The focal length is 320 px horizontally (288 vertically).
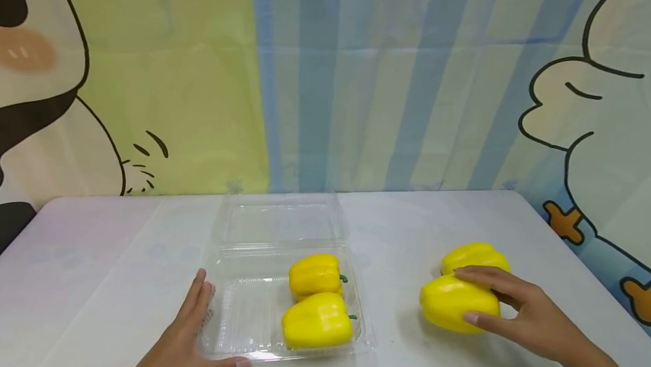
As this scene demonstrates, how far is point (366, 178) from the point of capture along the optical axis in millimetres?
671

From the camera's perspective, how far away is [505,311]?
1.377ft

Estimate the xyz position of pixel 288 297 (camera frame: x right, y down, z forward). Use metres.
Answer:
(-0.058, 0.194, 0.489)

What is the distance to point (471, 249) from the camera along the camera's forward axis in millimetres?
502

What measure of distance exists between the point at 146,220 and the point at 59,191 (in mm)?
194

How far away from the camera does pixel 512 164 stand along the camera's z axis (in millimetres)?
688

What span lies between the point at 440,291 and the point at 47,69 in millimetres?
655

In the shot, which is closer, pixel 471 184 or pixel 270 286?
pixel 270 286

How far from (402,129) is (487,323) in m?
0.37

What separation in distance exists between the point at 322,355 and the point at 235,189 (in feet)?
1.28

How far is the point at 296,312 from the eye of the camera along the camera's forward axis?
401 mm

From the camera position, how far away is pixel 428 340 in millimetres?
450

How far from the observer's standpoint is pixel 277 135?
577mm

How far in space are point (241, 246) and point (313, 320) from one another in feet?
0.72

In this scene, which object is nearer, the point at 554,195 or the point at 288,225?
the point at 288,225

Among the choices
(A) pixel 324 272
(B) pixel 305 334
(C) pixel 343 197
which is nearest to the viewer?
(B) pixel 305 334

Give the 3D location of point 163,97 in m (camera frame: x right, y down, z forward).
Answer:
(-0.261, -0.154, 0.503)

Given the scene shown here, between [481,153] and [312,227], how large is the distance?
38.5 centimetres

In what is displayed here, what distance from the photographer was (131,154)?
56.3 cm

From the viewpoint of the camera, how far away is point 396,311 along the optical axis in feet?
1.58

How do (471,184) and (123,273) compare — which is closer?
(123,273)

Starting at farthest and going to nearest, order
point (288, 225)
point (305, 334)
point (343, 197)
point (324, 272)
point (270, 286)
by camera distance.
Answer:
point (343, 197) > point (288, 225) > point (270, 286) > point (324, 272) > point (305, 334)

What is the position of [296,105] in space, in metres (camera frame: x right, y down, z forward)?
(-0.050, -0.146, 0.539)
